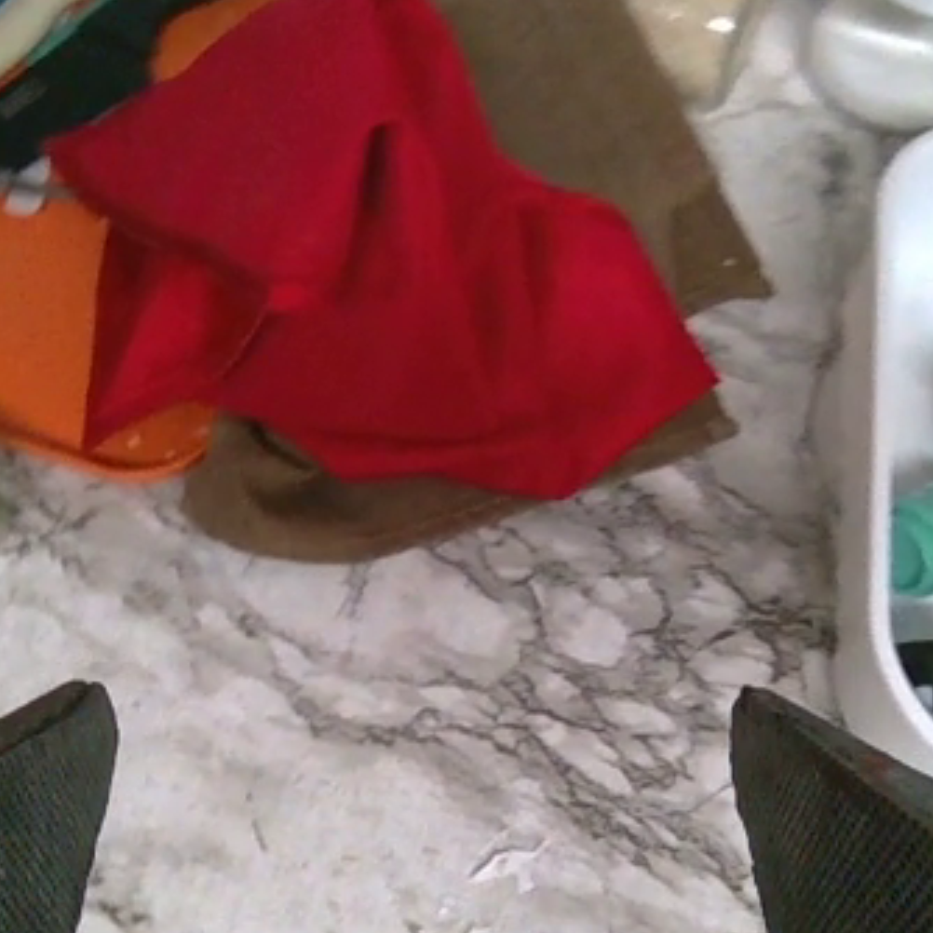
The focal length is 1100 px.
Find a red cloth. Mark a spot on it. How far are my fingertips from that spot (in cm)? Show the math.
Where the fingertips would meet: at (383, 708), depth: about 15.0 cm
Red cloth: at (333, 266), depth: about 28.2 cm
Forward = object depth - fingertip depth = 28.2 - 15.0 = 13.2 cm
Right of the fingertips: about -1.8 cm
Down from the fingertips: about -9.8 cm
Total distance = sqrt(forward^2 + right^2 + down^2) = sqrt(13.2^2 + (-1.8)^2 + (-9.8)^2) = 16.5 cm
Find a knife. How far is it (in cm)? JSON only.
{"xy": [99, 68], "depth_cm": 46.3}
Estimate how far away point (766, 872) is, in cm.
13.6
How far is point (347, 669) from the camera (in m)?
0.370
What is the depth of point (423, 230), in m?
0.284
